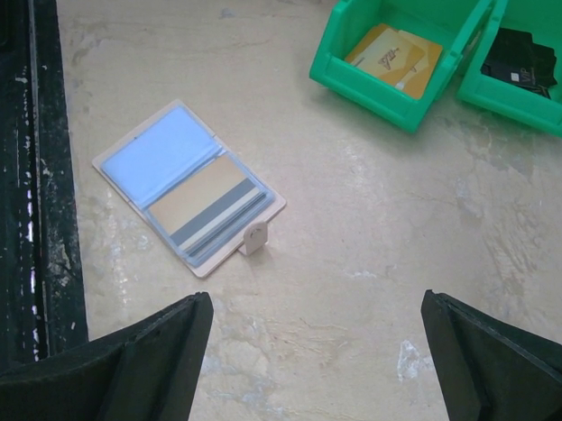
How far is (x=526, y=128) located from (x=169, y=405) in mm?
441

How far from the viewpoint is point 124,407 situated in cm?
8.6

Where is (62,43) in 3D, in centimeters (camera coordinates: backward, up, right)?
(-44.5, 17.9, -23.3)

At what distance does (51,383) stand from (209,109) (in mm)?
372

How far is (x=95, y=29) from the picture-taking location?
17.83 inches

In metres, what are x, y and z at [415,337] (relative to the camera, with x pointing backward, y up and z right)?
(-0.322, -0.109, 0.115)

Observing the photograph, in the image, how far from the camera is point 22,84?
0.423 metres

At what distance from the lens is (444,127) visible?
40.1 cm

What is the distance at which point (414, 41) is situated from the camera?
43.4 centimetres

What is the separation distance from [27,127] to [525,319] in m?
0.501

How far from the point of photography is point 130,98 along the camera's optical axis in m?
0.418

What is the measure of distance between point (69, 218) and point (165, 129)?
0.119 metres

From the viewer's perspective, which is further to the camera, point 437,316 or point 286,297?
point 286,297

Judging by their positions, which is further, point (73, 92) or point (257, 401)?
point (73, 92)

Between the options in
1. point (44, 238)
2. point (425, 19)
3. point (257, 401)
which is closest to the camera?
point (257, 401)

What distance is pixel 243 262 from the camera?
1.151 feet

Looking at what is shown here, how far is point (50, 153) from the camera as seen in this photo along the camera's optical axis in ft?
1.296

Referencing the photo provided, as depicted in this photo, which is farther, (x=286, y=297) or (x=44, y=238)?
(x=44, y=238)

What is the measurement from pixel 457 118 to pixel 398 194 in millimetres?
118

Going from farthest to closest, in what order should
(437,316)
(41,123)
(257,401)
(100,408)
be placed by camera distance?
(41,123), (257,401), (437,316), (100,408)

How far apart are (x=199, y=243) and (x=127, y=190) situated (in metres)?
0.089

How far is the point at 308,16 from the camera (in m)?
0.460

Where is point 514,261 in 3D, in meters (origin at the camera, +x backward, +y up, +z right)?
(-0.345, -0.048, 0.220)
